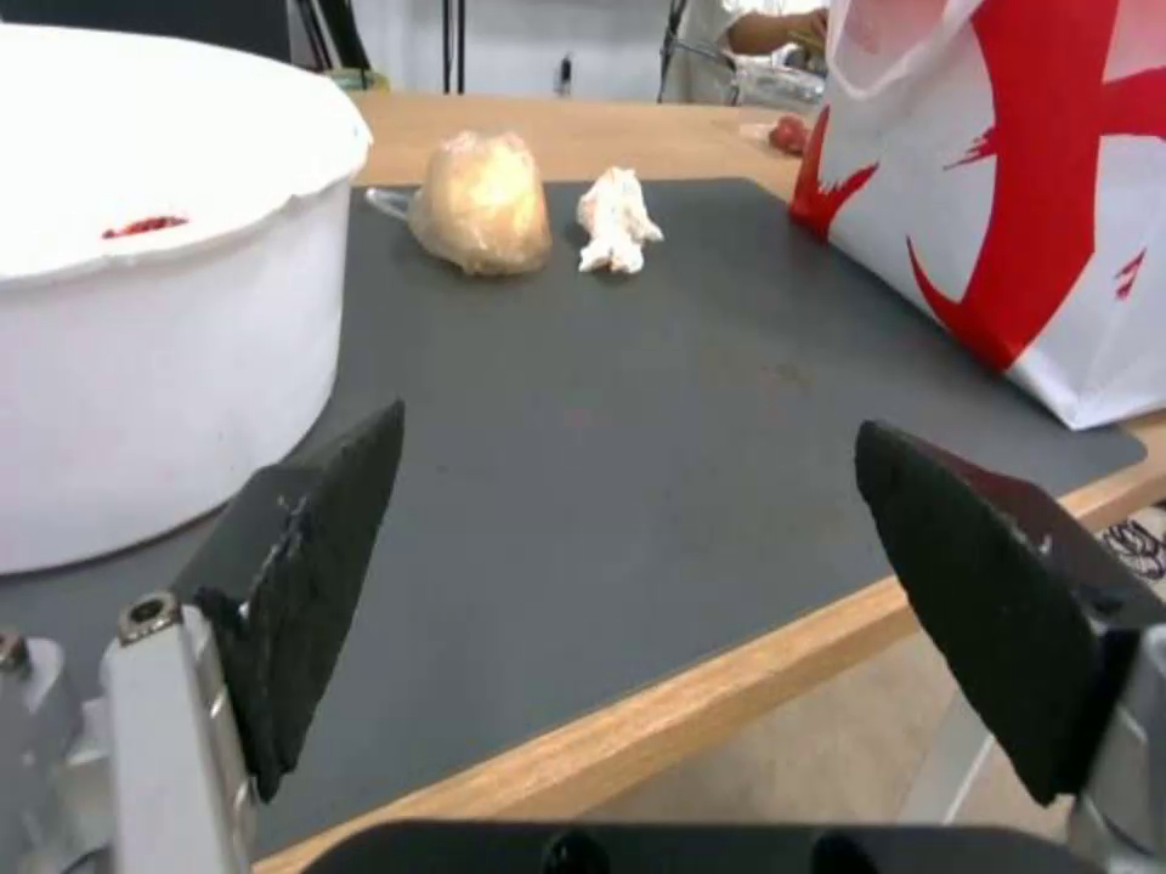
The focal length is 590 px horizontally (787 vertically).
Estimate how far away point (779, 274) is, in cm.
46.9
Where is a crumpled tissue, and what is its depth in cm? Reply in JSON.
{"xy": [618, 221], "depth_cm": 42.7}
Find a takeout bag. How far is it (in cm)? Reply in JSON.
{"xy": [1033, 182], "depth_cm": 33.9}
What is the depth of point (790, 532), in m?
0.268
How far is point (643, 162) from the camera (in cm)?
63.3
